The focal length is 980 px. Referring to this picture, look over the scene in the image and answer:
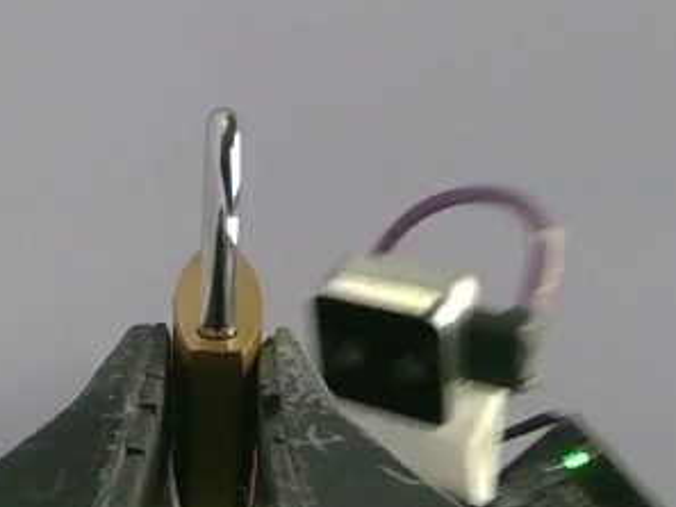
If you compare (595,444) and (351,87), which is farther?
(351,87)

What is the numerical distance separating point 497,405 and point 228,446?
0.174m

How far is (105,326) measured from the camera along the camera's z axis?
33.93 inches

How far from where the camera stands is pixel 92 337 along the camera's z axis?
86.4cm

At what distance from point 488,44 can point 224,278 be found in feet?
2.347

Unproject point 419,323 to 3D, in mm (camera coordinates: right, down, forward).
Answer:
(21, 19, 273)

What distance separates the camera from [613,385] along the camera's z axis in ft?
2.655

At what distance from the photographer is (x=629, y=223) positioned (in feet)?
2.629

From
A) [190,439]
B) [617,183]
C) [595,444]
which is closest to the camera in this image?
[190,439]

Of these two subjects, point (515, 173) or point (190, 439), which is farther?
point (515, 173)

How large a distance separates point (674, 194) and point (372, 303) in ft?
1.900

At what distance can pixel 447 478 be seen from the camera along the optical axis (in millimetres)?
286

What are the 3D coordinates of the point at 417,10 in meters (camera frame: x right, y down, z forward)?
(0.063, -0.201, 0.813)

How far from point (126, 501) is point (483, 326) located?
0.677ft

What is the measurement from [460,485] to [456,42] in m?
0.580

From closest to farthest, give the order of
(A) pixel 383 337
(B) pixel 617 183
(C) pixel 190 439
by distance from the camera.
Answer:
1. (C) pixel 190 439
2. (A) pixel 383 337
3. (B) pixel 617 183

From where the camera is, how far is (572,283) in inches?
31.84

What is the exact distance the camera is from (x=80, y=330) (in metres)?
0.865

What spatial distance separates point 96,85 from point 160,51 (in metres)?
0.066

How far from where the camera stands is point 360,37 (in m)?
0.820

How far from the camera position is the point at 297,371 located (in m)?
0.122

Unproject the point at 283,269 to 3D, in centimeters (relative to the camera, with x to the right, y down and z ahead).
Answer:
(-4.9, 1.3, 83.8)
